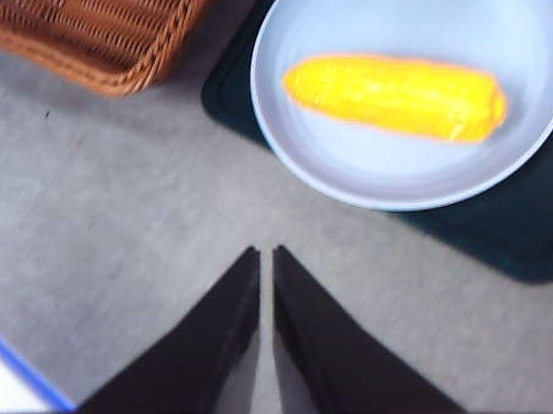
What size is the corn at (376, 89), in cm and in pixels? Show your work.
Actual size ≈ 13.6 cm
Edge pixels: (286, 73), (505, 112)
Size in pixels = √((505 − 286)² + (112 − 73)²) = 222 px
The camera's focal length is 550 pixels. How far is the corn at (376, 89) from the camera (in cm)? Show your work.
Depth = focal length × actual size / size in pixels = 550 × 13.6 / 222 = 33.7 cm
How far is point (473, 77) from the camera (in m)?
0.315
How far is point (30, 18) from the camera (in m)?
0.472
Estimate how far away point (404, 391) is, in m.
0.068
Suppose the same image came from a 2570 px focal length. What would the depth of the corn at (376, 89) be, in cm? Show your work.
Depth = focal length × actual size / size in pixels = 2570 × 13.6 / 222 = 157.4 cm
